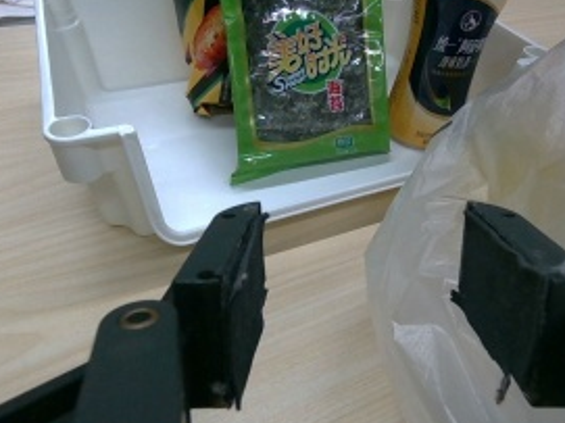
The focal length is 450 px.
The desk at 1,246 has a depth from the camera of 25 centimetres.
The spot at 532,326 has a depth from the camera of 7 centimetres.
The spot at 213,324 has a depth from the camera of 7 centimetres.
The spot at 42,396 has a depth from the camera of 7 centimetres.
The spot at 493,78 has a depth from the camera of 32 centimetres.
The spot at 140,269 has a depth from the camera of 24 centimetres.
